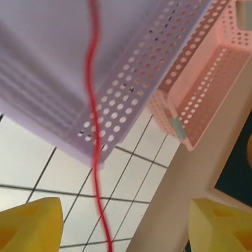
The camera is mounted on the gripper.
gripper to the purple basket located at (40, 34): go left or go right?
left
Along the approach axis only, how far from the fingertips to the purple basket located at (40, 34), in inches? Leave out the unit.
9.5
